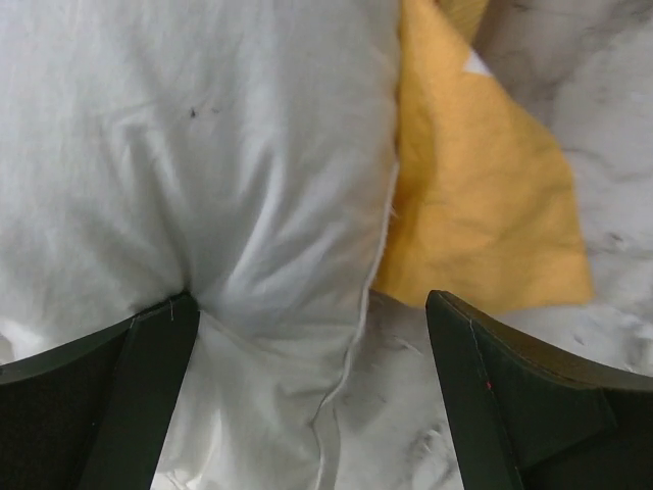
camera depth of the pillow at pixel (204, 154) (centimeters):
11.2
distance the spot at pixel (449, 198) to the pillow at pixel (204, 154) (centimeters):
8.6
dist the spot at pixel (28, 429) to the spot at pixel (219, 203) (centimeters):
7.1
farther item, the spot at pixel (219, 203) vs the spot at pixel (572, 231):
spot at pixel (572, 231)
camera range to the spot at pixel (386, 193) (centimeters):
14.8
